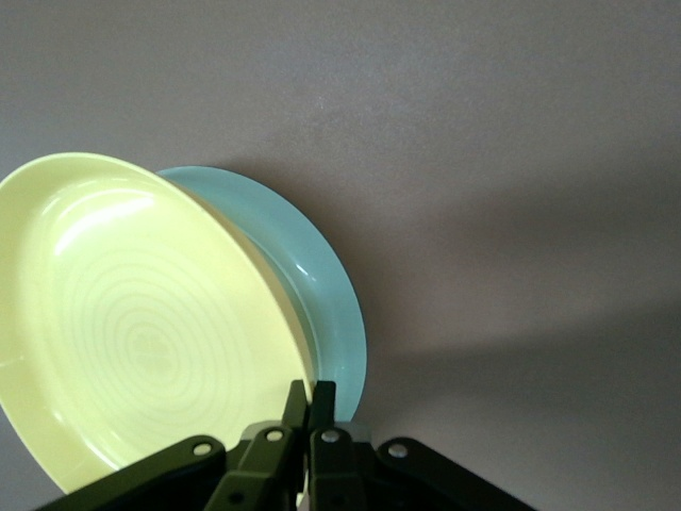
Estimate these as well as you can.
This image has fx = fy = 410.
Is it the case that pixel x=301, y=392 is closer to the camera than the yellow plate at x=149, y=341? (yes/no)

Yes.

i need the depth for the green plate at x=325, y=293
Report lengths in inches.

7.7 inches.

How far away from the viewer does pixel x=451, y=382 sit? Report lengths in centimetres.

19.1 centimetres.

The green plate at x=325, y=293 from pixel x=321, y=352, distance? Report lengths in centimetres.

2.8 centimetres.

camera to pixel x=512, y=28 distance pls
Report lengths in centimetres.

15.4 centimetres.

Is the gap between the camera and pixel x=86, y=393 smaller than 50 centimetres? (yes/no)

Yes.

